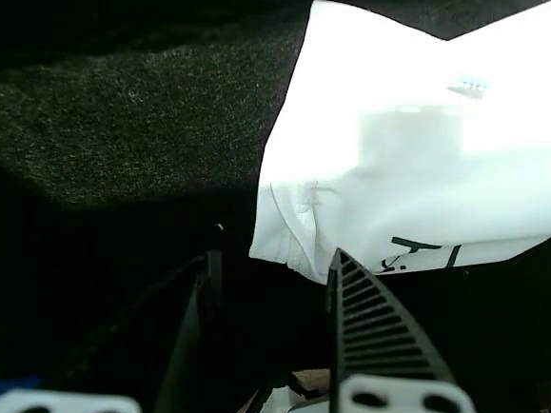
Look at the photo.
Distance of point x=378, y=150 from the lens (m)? 0.161 m
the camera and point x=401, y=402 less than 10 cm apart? yes
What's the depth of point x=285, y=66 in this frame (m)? 0.167 m
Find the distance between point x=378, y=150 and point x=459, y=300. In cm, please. 10.7 cm
